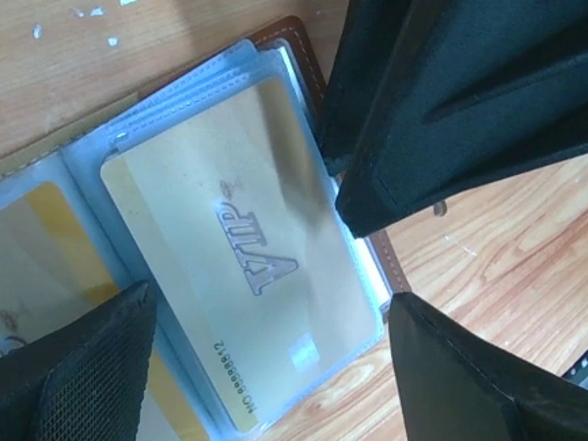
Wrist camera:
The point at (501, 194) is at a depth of 9.6 inches.
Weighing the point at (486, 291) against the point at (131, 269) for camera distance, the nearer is the point at (131, 269).
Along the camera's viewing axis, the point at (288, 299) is 6.5 inches out.
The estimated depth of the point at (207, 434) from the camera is 6.3 inches.
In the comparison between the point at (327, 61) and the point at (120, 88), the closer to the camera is the point at (120, 88).
